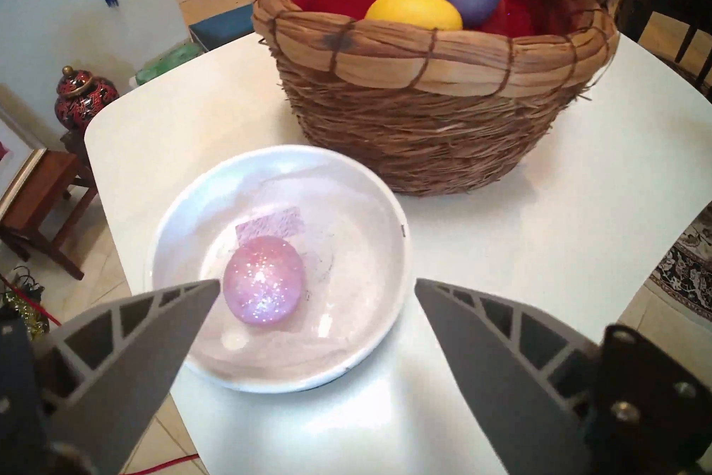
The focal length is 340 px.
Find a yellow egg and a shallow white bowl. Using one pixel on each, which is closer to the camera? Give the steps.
Yellow egg: pixel (418, 8), depth ≈ 17.1 cm
Shallow white bowl: pixel (352, 237), depth ≈ 21.4 cm
Compare the depths: 17.1 < 21.4
Closer: yellow egg
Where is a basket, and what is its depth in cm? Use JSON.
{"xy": [440, 111], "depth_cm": 17.3}
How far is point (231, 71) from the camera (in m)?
0.371
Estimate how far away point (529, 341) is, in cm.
7.4
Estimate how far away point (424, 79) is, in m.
0.154
